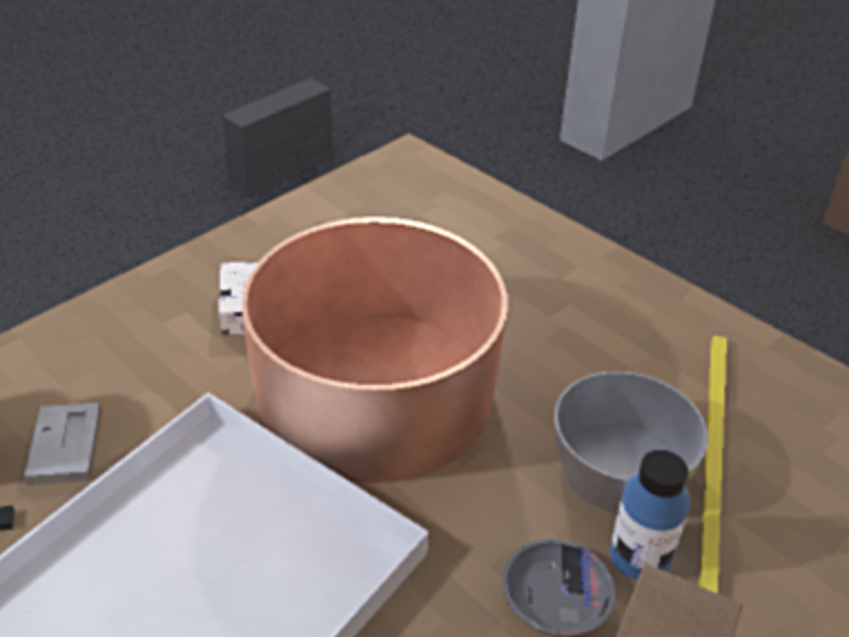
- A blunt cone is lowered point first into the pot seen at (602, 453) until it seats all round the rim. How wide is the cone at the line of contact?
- 0.108m
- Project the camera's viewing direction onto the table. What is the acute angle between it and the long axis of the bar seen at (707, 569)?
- 13°
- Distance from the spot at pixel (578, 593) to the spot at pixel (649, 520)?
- 0.077m
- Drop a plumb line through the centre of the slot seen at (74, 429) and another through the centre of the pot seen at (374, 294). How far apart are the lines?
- 0.247m
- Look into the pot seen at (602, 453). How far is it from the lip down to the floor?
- 0.048m
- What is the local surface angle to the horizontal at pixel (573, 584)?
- 0°
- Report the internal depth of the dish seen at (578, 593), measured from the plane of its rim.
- 0.009m
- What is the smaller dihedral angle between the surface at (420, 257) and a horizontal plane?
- 89°
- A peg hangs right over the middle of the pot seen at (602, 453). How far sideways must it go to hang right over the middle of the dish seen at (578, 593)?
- 0.132m
